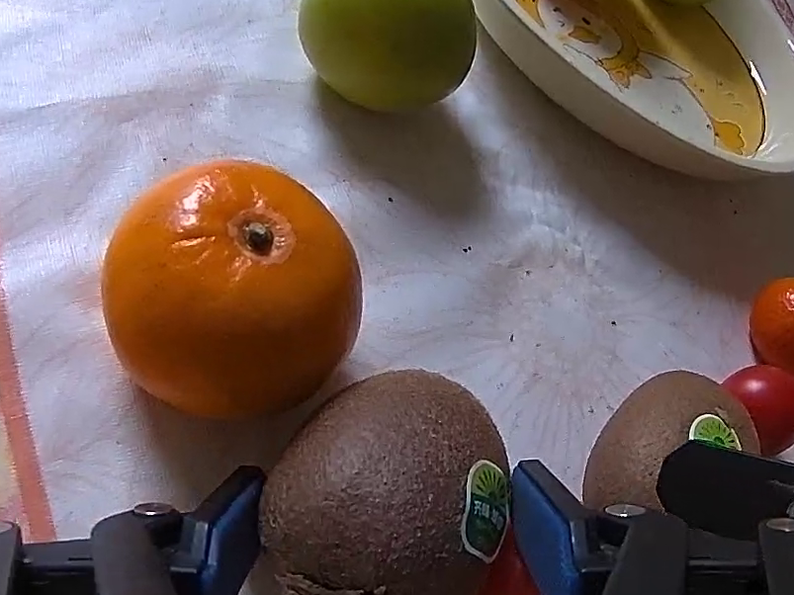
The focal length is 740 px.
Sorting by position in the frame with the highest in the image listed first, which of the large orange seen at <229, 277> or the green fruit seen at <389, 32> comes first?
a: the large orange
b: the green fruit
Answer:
b
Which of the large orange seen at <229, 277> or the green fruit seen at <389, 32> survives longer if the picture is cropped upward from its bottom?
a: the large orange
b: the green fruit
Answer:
b
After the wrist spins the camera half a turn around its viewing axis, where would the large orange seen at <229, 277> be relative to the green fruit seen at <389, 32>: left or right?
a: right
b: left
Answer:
a
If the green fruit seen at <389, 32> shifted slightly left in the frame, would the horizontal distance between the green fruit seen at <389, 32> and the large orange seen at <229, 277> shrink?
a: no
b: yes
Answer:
b
